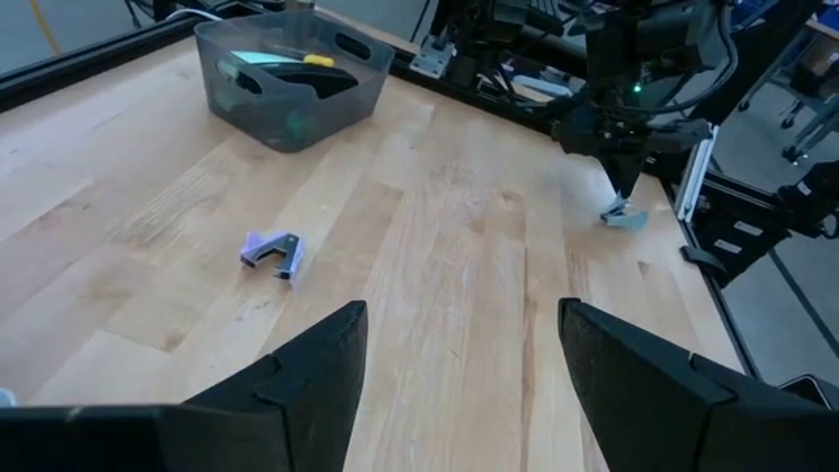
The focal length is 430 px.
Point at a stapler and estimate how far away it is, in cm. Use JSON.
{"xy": [283, 244], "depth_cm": 33.3}
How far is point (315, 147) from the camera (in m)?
0.464
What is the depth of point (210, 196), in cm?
36.6
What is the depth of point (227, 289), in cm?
30.6
